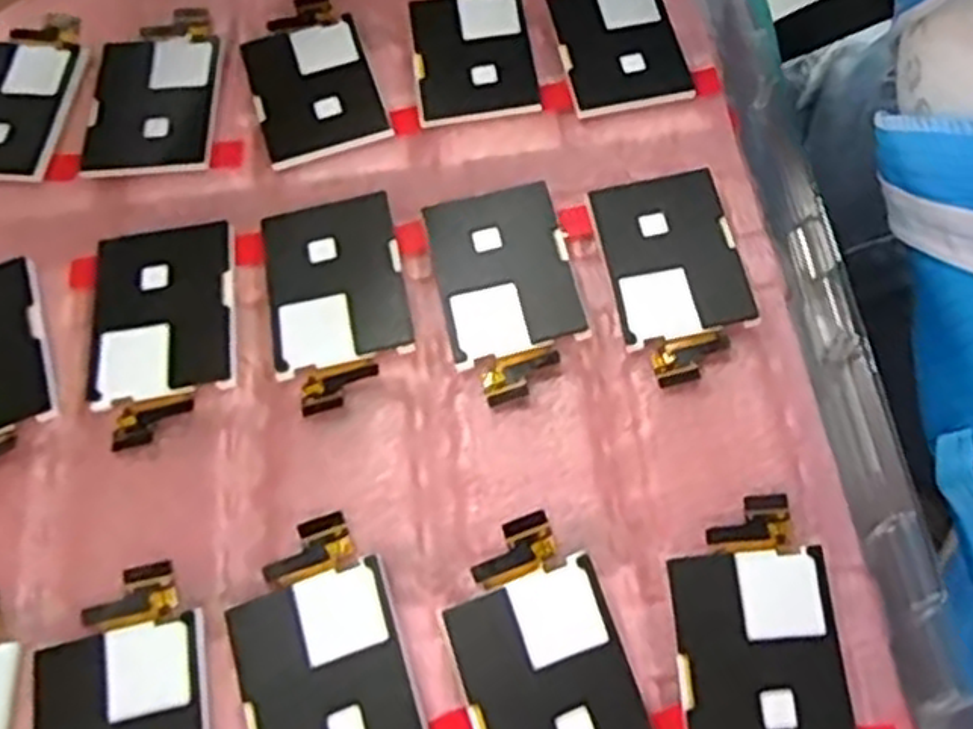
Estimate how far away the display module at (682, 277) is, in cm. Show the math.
Edge pixels: (642, 180), (694, 380)
Actual size ≈ 5.4 cm
Size in the image = √((694 - 642)² + (380 - 180)²) = 207 px
Focal length ≈ 960 px
Depth = focal length · actual size / size in the image = 960 · 5.4 / 207 = 25.0 cm
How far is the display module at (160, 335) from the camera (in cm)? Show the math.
Edge pixels: (148, 231), (148, 443)
Actual size ≈ 5.4 cm
Size in the image = 443 - 231 = 212 px
Depth = focal length · actual size / size in the image = 960 · 5.4 / 212 = 24.5 cm
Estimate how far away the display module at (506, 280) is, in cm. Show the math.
Edge pixels: (473, 196), (523, 397)
Actual size ≈ 5.3 cm
Size in the image = √((523 - 473)² + (397 - 196)²) = 207 px
Depth = focal length · actual size / size in the image = 960 · 5.3 / 207 = 24.6 cm
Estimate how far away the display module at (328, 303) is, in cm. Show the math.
Edge pixels: (301, 209), (338, 407)
Actual size ≈ 5.2 cm
Size in the image = √((338 - 301)² + (407 - 209)²) = 201 px
Depth = focal length · actual size / size in the image = 960 · 5.2 / 201 = 24.8 cm
